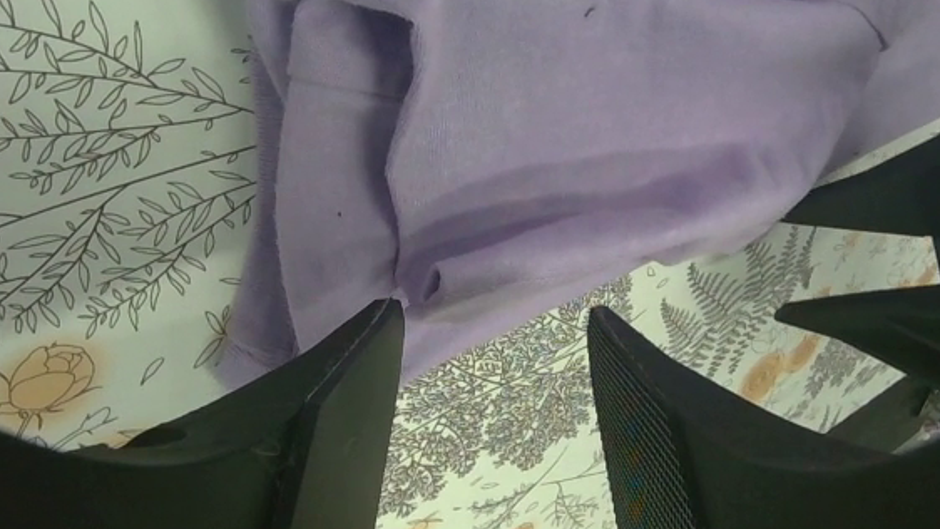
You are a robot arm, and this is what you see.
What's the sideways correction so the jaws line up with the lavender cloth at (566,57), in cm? Approximately 1.9 cm to the right.
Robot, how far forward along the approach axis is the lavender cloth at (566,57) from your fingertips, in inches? 2.5 in.
